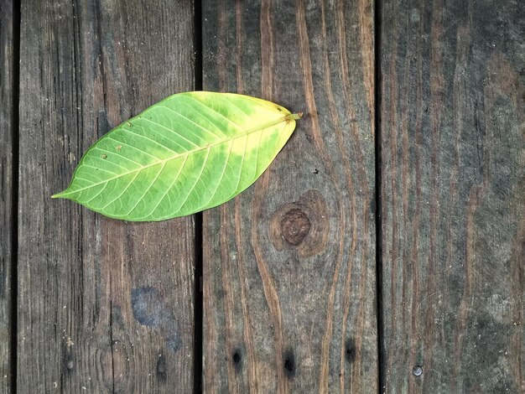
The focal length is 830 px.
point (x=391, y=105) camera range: 664 millimetres
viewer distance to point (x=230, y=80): 670 millimetres
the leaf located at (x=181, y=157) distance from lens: 651 millimetres
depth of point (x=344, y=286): 666 millimetres
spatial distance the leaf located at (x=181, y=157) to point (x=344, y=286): 167 millimetres
